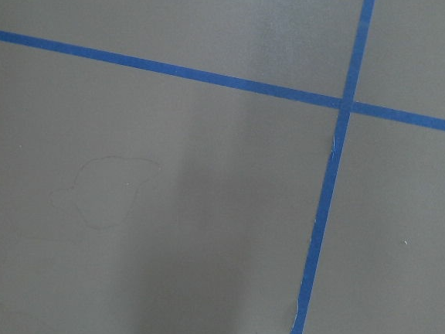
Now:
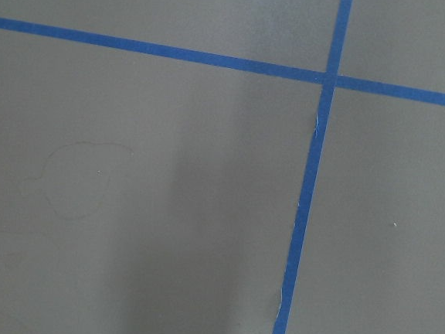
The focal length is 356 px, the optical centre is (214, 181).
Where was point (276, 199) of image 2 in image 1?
[294, 216]
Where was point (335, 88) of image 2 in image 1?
[351, 113]
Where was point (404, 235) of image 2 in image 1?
[414, 253]
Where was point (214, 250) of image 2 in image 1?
[234, 262]
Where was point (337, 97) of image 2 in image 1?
[353, 122]
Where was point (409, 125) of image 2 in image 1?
[420, 150]
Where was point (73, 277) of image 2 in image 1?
[100, 284]
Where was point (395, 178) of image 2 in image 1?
[406, 199]
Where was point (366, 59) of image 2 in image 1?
[380, 87]
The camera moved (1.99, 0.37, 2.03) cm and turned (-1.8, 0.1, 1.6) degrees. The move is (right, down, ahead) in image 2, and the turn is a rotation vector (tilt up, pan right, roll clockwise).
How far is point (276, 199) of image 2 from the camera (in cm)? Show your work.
Same point in image 1: (294, 216)
Lens distortion: small
With the camera's turn undone = (294, 216) rotated by (1.8, -0.1, -1.6) degrees = (294, 202)
Disparity in x = 294 - 276 = 18 px
Pixels from centre = 294 - 214 = 80 px
Depth = (focal length × move right - pixels from centre × move ahead) / disparity = (356 × 1.99 - 80 × 2.03) / 18 = (708.44 - 162.4) / 18 = 546.04 / 18 = 30.3 cm
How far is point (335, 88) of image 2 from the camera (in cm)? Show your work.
Same point in image 1: (351, 113)
Lens distortion: small
With the camera's turn undone = (351, 113) rotated by (1.8, -0.1, -1.6) degrees = (349, 98)
Disparity in x = 349 - 335 = 14 px
Pixels from centre = 349 - 214 = 135 px
Depth = (focal length × move right - pixels from centre × move ahead) / disparity = (356 × 1.99 - 135 × 2.03) / 14 = (708.44 - 274.05) / 14 = 434.39 / 14 = 31.0 cm
